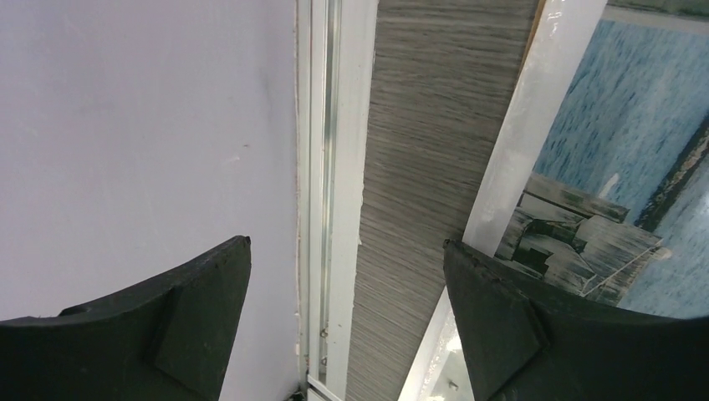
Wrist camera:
Prompt: At what distance from the camera does pixel (558, 132) appear?
[A] 32.3 cm [B] 19.1 cm [C] 11.2 cm
Response: [C]

Prompt: Distance to pixel (635, 281) exceeds distance to pixel (138, 328) by how much?
[A] 2.8 cm [B] 4.2 cm
Response: [B]

Prompt: How far away from the viewer does pixel (153, 384) sit?
[A] 7.7 cm [B] 3.8 cm
Response: [A]

Prompt: How far from the camera would you say pixel (163, 104) is?
[A] 88.6 cm [B] 30.1 cm [C] 51.7 cm [D] 17.6 cm
Response: [D]

Prompt: Where along the depth axis is pixel (635, 135), counting from the camera?
[A] 2.1 cm [B] 1.0 cm [C] 10.1 cm [D] 4.6 cm
Response: [C]

Prompt: Give an estimate of the distance between pixel (153, 384) and pixel (635, 135).
[A] 13.8 cm [B] 7.5 cm
Response: [A]

Prompt: How far is pixel (63, 236) from where the picture was taken?
[A] 7.6 cm [B] 3.6 cm [C] 16.0 cm
Response: [C]

